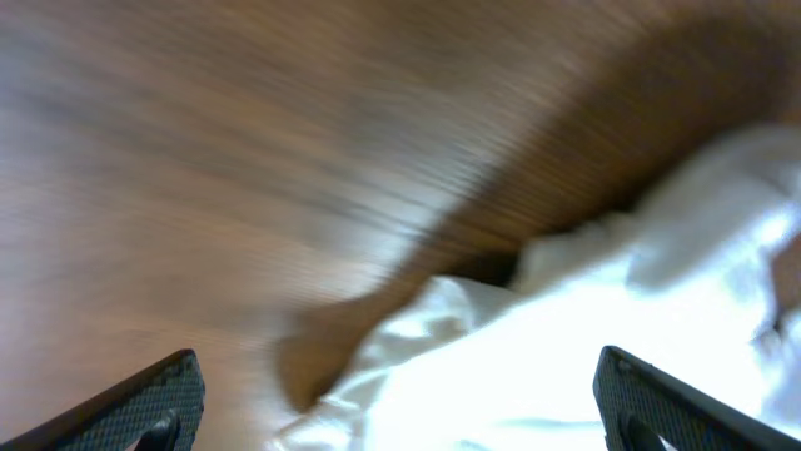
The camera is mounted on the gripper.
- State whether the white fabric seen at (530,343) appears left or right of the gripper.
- right
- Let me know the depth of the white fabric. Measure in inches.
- around 5 inches
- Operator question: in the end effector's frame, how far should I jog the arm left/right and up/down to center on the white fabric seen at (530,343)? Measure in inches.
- right 2 inches / down 1 inch
